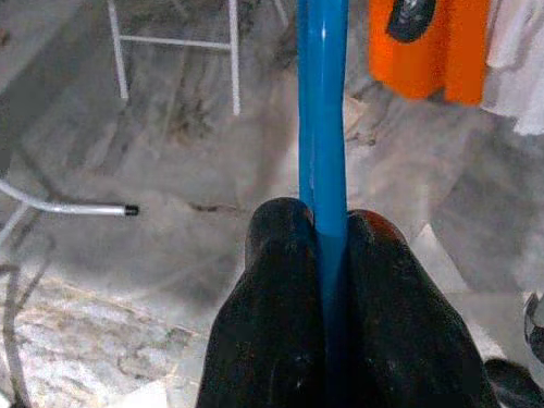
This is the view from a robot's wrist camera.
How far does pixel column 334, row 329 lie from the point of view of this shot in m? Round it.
0.07 metres.
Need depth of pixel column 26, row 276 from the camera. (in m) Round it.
1.09 metres.
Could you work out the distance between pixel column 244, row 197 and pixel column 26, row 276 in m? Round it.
0.57 metres.
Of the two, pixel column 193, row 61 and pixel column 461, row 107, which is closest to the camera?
Pixel column 461, row 107.
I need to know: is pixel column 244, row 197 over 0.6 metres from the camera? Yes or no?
Yes.
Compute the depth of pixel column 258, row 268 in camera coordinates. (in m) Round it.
0.07 metres.
